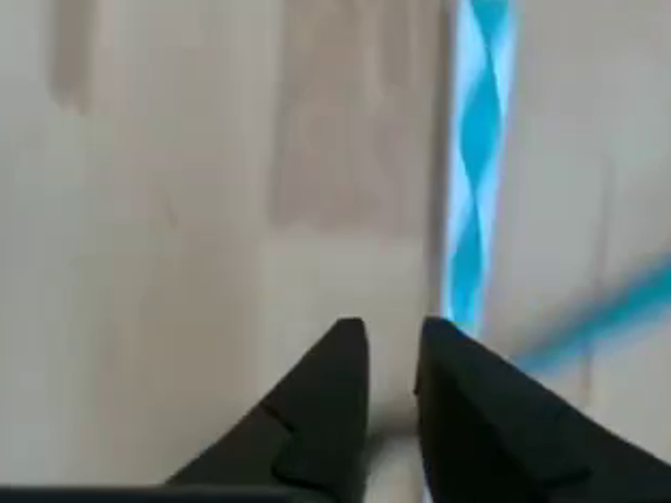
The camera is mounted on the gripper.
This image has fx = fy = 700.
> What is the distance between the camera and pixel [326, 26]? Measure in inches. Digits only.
6.4
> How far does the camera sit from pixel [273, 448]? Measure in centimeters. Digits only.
6.5
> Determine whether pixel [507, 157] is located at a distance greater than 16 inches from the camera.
No.
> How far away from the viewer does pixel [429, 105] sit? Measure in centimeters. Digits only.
16.8
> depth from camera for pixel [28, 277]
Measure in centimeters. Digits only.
15.5
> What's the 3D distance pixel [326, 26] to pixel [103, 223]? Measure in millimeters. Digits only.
69
